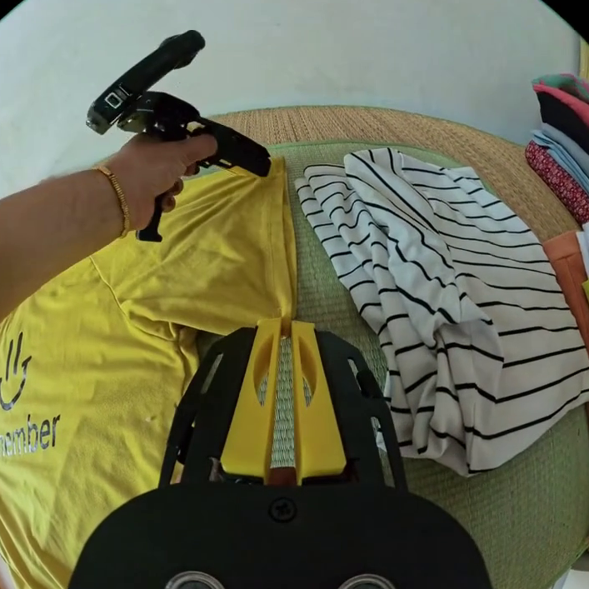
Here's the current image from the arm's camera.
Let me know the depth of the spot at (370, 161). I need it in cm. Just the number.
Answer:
22.4
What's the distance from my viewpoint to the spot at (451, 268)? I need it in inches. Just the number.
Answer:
6.0
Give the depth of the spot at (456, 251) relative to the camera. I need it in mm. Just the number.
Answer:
175
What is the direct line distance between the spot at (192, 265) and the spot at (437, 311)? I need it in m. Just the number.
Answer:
0.215
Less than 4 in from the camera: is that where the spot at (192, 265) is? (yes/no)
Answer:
no
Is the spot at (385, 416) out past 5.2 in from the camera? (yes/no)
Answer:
no
